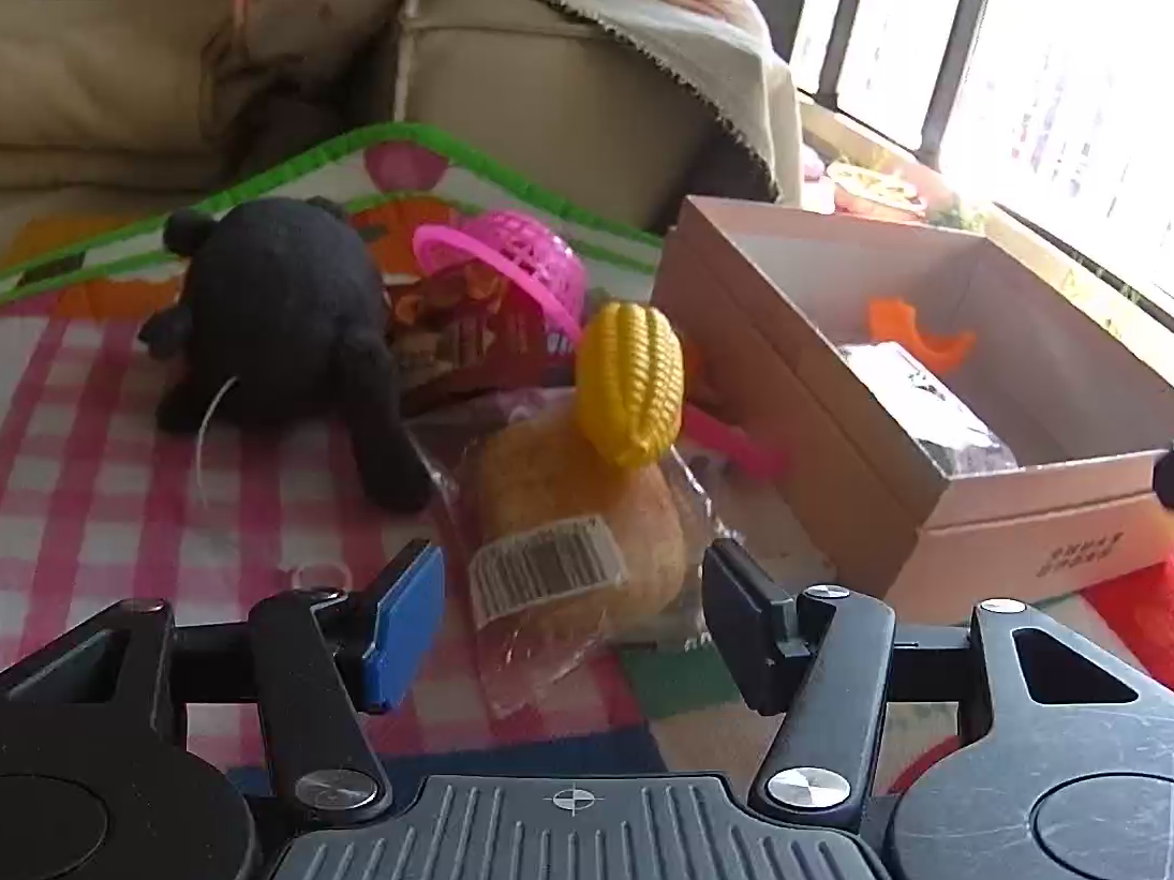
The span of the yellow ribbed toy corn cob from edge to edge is 0.030 m.
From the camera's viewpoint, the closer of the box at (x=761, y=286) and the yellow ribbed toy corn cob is the yellow ribbed toy corn cob.
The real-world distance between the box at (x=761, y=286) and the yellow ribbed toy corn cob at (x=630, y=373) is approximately 0.095 m.
